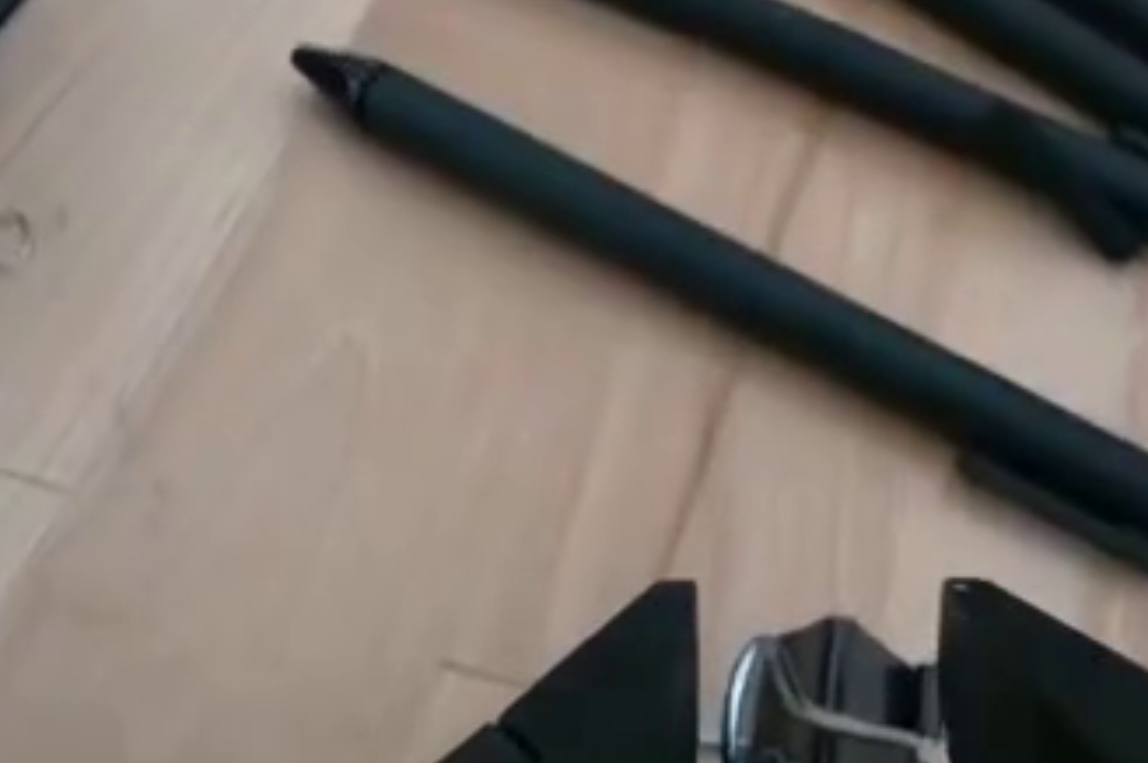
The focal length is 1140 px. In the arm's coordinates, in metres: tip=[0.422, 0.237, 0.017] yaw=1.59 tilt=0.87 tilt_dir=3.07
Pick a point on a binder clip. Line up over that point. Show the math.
Binder clip: at (827, 747)
Where the gripper would land: (786, 673)
Offset right in the image: about 0.004 m
Offset up in the image: about -0.008 m
Image right, in the arm's axes = (cos(yaw), sin(yaw)) = (cos(1.59), sin(1.59)) = (-0.019, 1.000)
Image up, in the arm's axes = (-sin(yaw), cos(yaw)) = (-1.000, -0.019)
Move = offset right * image right + offset up * image up = 0.004 * (-0.019, 1.000) + (-0.008) * (-1.000, -0.019) = (0.008, 0.004) m
New position = tip + move = (0.422, 0.237) + (0.008, 0.004) = (0.430, 0.241) m
Distance to move = sqrt(0.008^2 + 0.004^2) = 0.009 m
Lined up to begin with (within 0.02 m)? 0.009 < 0.02, so yes
